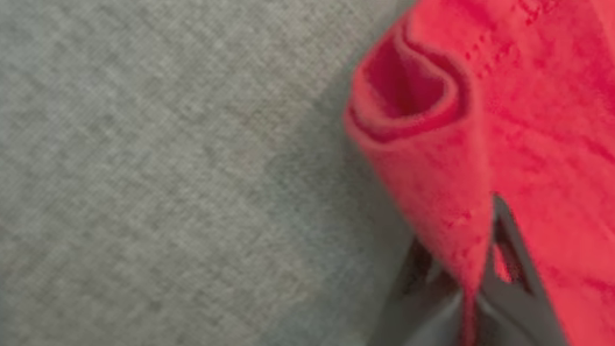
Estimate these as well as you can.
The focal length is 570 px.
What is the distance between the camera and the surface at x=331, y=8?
Roughly 0.10 metres from the viewpoint.
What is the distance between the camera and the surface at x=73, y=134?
Roughly 0.09 metres from the viewpoint.
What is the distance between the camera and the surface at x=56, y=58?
Roughly 0.09 metres from the viewpoint.
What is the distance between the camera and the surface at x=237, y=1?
Roughly 0.10 metres from the viewpoint.
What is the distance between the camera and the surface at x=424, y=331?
Roughly 0.08 metres from the viewpoint.
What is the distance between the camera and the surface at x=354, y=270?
Roughly 0.10 metres from the viewpoint.
